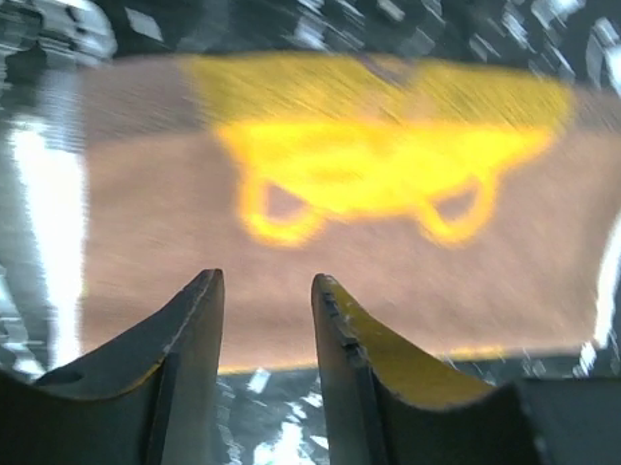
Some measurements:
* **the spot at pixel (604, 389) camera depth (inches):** 1.4
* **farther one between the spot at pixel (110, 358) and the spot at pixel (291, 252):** spot at pixel (291, 252)
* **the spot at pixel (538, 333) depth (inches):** 10.7
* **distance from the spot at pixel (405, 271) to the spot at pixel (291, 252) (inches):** 2.2
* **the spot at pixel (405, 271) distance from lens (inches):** 9.6
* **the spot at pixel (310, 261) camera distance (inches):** 9.1
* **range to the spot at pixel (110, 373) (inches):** 2.9
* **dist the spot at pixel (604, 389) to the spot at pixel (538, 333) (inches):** 10.2
